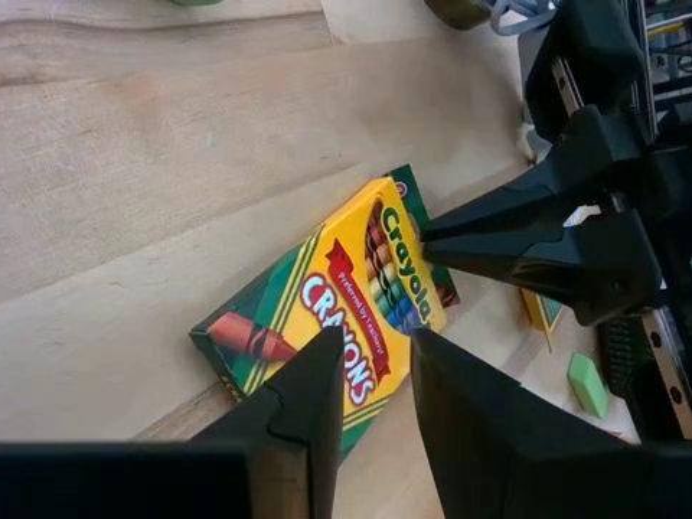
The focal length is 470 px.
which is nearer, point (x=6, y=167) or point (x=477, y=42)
point (x=6, y=167)
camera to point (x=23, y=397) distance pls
102 mm
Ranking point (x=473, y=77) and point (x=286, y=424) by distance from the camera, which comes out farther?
point (x=473, y=77)
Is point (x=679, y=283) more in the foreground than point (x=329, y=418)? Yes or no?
no
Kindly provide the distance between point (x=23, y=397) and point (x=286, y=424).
76 mm
